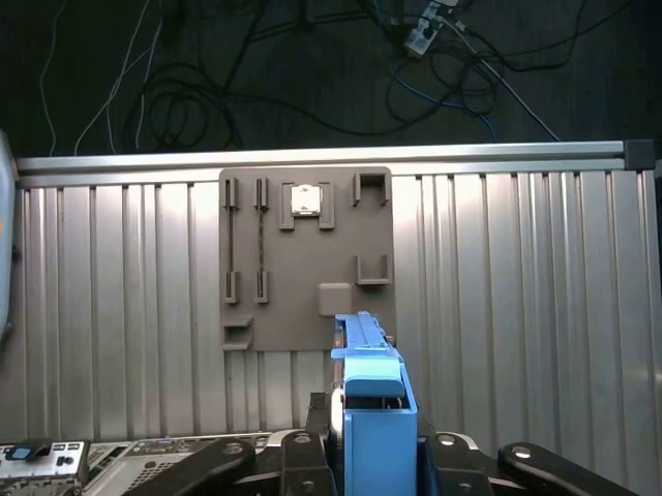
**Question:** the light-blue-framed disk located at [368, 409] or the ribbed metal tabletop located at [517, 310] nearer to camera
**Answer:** The light-blue-framed disk.

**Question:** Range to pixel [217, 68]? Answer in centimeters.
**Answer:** 129.1 cm.

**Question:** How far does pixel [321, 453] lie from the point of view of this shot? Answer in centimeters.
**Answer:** 10.2 cm.

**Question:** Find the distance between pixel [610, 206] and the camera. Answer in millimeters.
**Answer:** 492 mm.

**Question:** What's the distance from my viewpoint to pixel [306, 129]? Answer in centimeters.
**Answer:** 128.8 cm.

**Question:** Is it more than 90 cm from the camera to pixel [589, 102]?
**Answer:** Yes.

